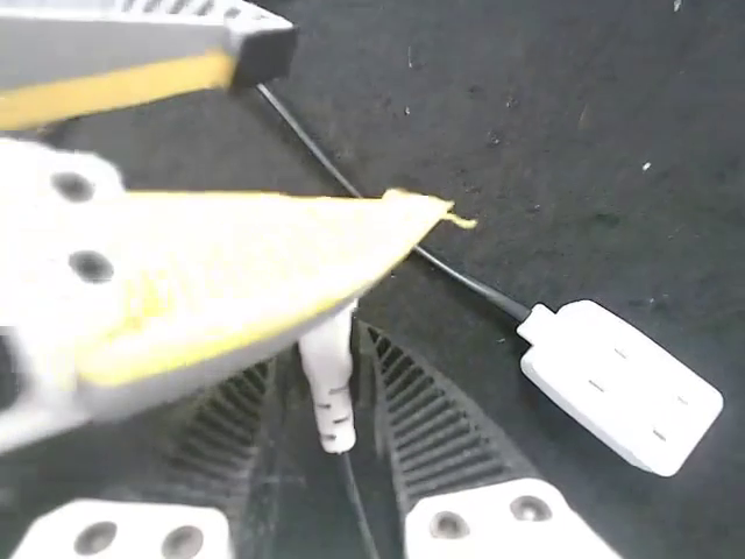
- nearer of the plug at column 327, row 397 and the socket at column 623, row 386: plug
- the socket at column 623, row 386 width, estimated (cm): 3.1
